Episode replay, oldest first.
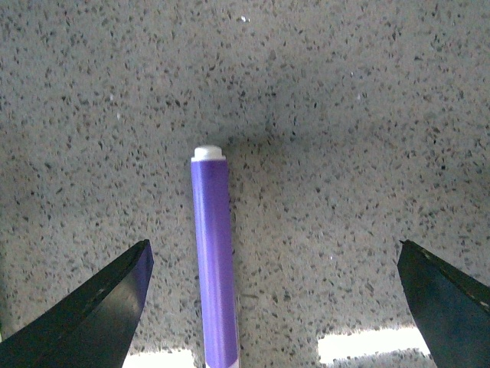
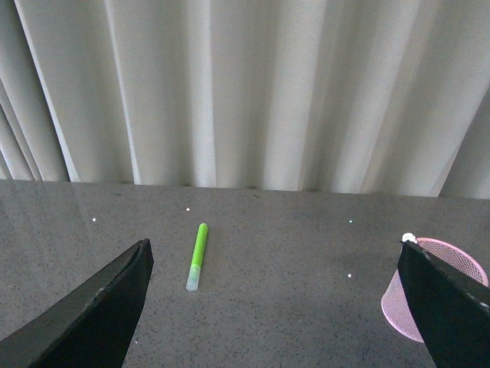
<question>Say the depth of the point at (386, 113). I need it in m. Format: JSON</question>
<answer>{"estimate_m": 0.567}</answer>
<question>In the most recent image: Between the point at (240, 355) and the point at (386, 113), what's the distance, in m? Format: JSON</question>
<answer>{"estimate_m": 0.479}</answer>
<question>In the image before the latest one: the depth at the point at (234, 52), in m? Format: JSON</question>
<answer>{"estimate_m": 0.138}</answer>
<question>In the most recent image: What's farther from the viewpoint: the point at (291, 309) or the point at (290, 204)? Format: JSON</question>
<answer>{"estimate": "point at (290, 204)"}</answer>
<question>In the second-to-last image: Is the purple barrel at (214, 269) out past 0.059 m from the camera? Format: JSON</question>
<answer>{"estimate": true}</answer>
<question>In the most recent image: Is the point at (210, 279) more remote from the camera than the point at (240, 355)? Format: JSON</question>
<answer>{"estimate": true}</answer>
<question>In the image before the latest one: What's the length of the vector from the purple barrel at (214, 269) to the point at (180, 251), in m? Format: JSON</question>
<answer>{"estimate_m": 0.022}</answer>
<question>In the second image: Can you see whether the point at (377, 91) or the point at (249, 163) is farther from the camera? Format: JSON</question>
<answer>{"estimate": "point at (249, 163)"}</answer>
